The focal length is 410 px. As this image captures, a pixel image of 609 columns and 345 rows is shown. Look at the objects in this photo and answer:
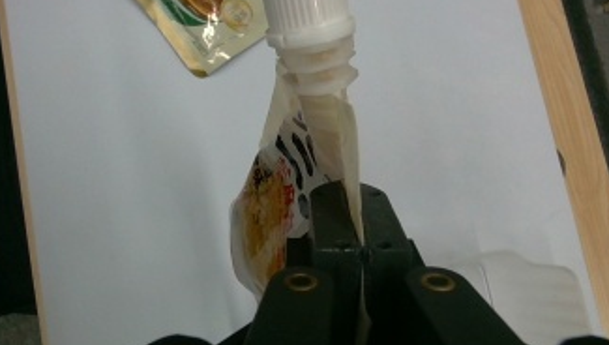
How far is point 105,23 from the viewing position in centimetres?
34.0

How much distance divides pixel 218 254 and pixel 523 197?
30.5 cm

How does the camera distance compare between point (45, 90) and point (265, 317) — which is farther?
point (45, 90)

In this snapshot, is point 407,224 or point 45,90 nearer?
point 45,90

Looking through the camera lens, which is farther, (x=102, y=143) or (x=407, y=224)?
(x=407, y=224)

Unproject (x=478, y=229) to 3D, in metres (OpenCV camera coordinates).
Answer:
(0.168, 0.055, 0.389)

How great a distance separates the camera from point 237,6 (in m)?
0.359

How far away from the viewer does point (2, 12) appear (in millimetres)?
323

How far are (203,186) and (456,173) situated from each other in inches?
9.38

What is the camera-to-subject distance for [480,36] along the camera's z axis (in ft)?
1.422

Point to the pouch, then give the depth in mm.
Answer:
(287,209), 144 mm

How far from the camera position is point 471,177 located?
39.8 centimetres

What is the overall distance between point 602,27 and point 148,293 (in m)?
1.613

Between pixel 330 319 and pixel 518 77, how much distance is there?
1.483 feet

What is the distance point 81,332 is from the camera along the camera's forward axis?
0.292m

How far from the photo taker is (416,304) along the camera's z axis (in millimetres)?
67

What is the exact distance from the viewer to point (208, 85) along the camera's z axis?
0.352m

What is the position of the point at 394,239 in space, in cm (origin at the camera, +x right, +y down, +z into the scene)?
(1.9, 1.4, 8.5)
